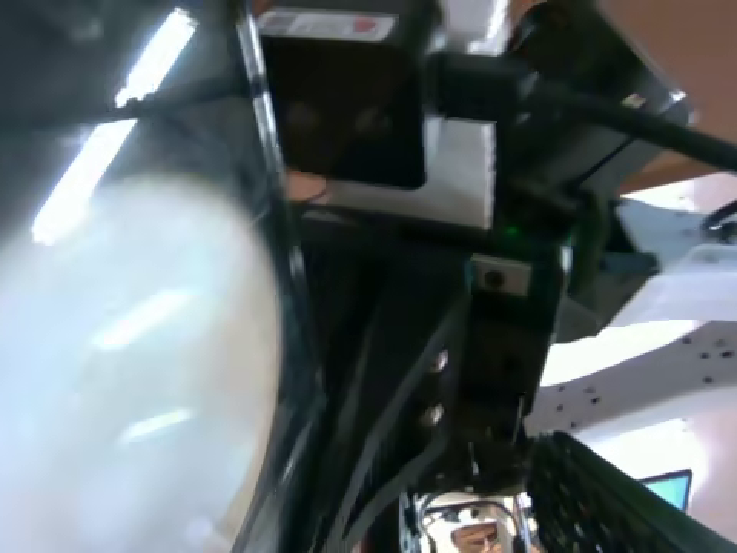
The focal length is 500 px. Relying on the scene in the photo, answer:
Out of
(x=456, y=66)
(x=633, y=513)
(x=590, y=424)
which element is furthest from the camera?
(x=590, y=424)

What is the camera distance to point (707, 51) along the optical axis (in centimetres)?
68.1

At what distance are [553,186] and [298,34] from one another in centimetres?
12.5

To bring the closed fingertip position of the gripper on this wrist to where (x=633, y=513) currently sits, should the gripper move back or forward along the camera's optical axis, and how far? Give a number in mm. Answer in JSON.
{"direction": "back", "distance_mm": 24}

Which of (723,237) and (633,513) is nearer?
(633,513)

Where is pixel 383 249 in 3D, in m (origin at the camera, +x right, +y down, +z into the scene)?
(0.004, -0.007, 0.139)

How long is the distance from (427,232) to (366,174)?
25mm

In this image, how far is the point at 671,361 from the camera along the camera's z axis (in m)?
0.406

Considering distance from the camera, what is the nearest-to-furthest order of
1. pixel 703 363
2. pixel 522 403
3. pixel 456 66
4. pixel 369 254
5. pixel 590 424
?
pixel 456 66
pixel 369 254
pixel 522 403
pixel 703 363
pixel 590 424

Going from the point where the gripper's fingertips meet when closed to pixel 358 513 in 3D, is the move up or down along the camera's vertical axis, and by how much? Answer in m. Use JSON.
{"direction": "down", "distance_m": 0.020}

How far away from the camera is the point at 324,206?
0.152m

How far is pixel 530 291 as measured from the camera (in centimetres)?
14.4

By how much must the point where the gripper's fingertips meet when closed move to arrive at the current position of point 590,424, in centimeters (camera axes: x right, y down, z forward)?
(19.2, 9.4, 33.2)

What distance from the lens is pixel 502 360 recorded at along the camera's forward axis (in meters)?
0.161

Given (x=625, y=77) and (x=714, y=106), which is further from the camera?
(x=714, y=106)

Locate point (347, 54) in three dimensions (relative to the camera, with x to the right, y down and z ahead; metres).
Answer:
(-0.004, -0.047, 0.107)

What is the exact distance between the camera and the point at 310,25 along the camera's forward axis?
0.369ft

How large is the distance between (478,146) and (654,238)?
0.566 ft

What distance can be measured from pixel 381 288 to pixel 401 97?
47 millimetres

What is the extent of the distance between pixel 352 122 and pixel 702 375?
391mm

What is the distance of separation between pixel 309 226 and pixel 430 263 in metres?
0.036

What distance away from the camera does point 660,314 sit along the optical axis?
26.2 cm

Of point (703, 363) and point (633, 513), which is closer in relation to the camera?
point (633, 513)

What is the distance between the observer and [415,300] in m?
0.122

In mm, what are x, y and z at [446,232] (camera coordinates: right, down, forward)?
(23, -13, 145)

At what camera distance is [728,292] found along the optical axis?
260mm

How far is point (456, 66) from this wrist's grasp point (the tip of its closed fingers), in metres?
0.082
